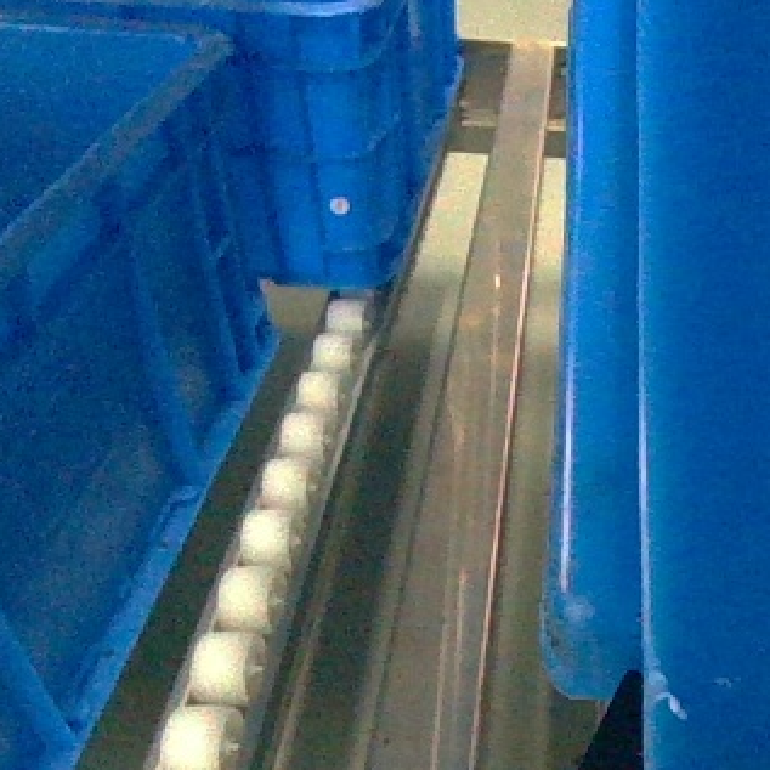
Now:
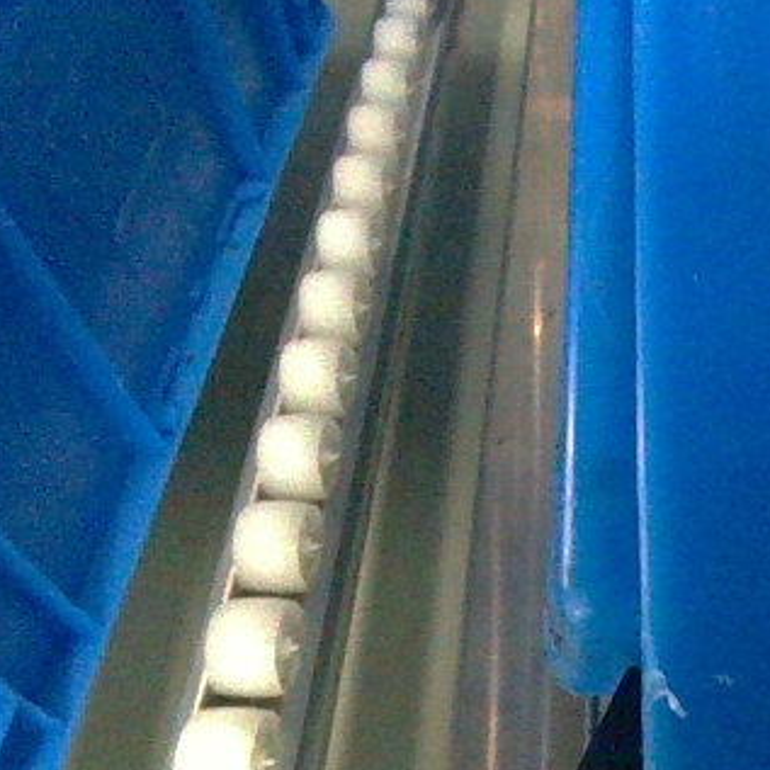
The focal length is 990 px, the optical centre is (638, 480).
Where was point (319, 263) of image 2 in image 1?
[240, 557]
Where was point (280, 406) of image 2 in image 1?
[187, 696]
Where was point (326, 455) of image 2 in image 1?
[225, 745]
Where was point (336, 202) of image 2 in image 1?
[262, 500]
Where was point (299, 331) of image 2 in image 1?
[214, 622]
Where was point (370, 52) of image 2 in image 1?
[308, 365]
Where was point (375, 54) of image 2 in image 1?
[312, 367]
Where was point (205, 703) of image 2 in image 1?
out of view
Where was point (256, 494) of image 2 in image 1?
out of view
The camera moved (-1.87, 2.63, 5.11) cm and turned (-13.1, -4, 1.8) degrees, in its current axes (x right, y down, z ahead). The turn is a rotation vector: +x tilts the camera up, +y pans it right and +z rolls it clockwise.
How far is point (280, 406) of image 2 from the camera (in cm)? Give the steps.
In image 1: (187, 696)
Lens distortion: small
Without the rotation = (187, 696) rotated by (13.1, 4, -1.8) degrees = (281, 476)
Shift in y = 476 - 406 = 70 px
Pixels from centre = 476 - 480 = -4 px
Depth = (focal length * move down - pixels from centre * move ahead) / shift = (990 * 2.63 - (-4) * 5.11) / 70 = (2603.7 - (-20.44)) / 70 = 2624.14 / 70 = 37.5 cm
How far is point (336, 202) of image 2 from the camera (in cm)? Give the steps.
In image 1: (262, 500)
Lens distortion: small
Without the rotation = (262, 500) rotated by (13.1, 4, -1.8) degrees = (330, 284)
Shift in y = 284 - 202 = 82 px
Pixels from centre = 284 - 480 = -196 px
Depth = (focal length * move down - pixels from centre * move ahead) / shift = (990 * 2.63 - (-196) * 5.11) / 82 = (2603.7 - (-1001.56)) / 82 = 3605.26 / 82 = 44.0 cm
